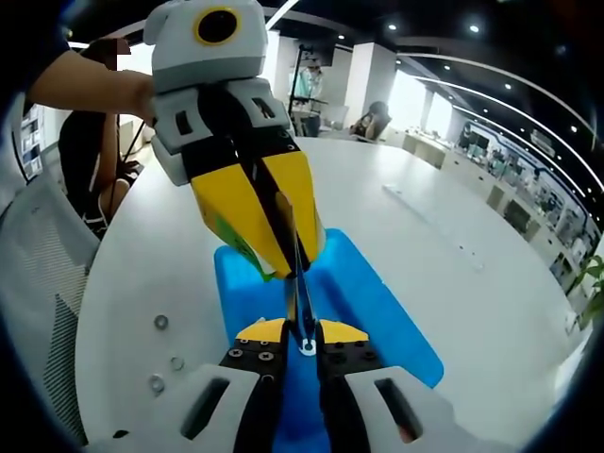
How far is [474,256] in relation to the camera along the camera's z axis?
11.06 inches

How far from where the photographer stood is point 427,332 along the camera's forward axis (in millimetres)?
163

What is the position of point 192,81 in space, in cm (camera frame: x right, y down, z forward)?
(-6.9, -9.3, 8.3)

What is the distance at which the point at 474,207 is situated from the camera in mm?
510

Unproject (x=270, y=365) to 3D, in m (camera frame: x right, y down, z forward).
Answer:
(-0.013, 0.053, 0.065)

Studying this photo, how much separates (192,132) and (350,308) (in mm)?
185

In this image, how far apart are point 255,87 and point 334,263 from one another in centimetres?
17.2

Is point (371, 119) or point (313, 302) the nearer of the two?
point (313, 302)

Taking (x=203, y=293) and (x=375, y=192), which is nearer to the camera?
(x=203, y=293)

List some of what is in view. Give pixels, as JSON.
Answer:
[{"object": "tweezers", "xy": [299, 283]}]

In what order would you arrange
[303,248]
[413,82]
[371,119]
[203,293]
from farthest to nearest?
[413,82] → [371,119] → [203,293] → [303,248]

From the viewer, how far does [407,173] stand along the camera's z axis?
0.599m

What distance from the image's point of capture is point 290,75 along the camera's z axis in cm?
151.2

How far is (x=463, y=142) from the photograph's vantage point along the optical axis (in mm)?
3425

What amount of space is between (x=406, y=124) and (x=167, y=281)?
198.02 inches

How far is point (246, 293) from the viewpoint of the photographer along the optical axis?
0.584 feet

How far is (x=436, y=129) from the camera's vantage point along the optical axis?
3.846 m

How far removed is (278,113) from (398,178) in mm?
521
